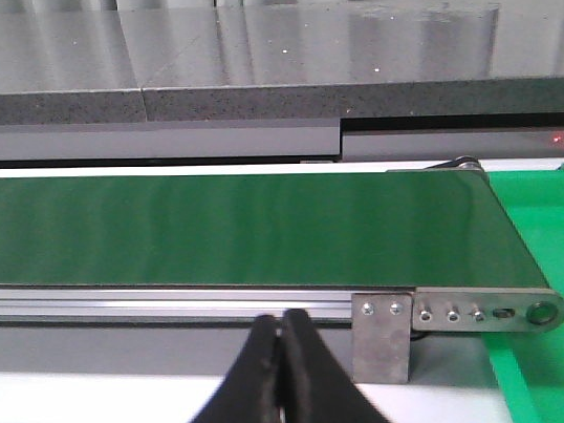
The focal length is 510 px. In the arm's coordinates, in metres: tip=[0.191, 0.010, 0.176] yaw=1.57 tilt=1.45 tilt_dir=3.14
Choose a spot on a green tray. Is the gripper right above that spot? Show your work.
Green tray: at (556, 375)
Where the gripper would land: below the image
Offset right in the image ≈ 0.159 m
Offset up in the image ≈ 0.144 m
Image right, in the arm's axes = (cos(yaw), sin(yaw)) = (cos(1.57), sin(1.57)) = (0.001, 1.000)
Image up, in the arm's axes = (-sin(yaw), cos(yaw)) = (-1.000, 0.001)
Move = offset right · image right + offset up · image up = 0.159 · (0.001, 1.000) + 0.144 · (-1.000, 0.001) = (-0.144, 0.159) m
Target = tip + move = (0.191, 0.010) + (-0.144, 0.159) = (0.047, 0.169) m
Length of the move = √((-0.144)² + 0.159²) = 0.215 m
Lined up (within 0.02 m)? 0.215 ≥ 0.02, so no
